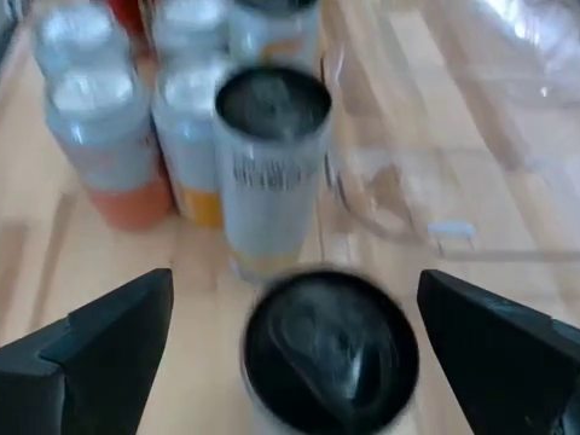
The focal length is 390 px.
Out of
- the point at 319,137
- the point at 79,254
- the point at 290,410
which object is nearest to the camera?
the point at 290,410

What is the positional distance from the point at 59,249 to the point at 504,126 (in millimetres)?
421

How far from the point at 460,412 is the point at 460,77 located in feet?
1.106

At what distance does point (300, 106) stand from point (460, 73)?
34.0cm

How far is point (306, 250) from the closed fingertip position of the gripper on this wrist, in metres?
0.199

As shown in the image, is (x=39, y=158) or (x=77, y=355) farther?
(x=39, y=158)

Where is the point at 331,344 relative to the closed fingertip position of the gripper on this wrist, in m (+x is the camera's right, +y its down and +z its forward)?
(0.011, 0.021, 0.017)

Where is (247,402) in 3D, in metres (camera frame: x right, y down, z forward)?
(-0.028, 0.120, 0.250)

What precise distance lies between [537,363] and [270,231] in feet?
0.543

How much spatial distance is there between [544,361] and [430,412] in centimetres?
22.2

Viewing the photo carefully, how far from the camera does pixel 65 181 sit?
32.4cm

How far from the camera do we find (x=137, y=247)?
29.8 cm

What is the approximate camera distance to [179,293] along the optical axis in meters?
0.281

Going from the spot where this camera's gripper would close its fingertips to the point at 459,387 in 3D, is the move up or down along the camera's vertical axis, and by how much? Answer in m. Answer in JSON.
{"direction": "down", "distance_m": 0.019}

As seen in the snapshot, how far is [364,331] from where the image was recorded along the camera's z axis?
0.129 meters

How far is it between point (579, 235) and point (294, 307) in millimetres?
314

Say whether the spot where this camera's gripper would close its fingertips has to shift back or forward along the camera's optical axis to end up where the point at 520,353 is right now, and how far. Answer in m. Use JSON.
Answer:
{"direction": "back", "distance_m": 0.036}

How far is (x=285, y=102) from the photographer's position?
0.176m

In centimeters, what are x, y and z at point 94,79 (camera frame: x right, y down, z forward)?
(-11.6, -8.2, 22.5)

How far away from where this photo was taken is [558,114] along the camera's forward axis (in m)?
0.417

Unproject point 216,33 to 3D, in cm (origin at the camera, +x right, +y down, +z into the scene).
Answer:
(-5.1, -12.7, 26.8)

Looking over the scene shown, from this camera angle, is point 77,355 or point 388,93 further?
point 388,93

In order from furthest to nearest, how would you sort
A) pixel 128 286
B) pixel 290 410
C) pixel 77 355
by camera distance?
pixel 290 410 > pixel 128 286 > pixel 77 355

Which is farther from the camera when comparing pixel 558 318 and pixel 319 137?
pixel 558 318

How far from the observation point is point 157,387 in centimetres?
25.1

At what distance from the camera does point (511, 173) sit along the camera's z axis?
370 mm

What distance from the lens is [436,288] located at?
0.100 meters
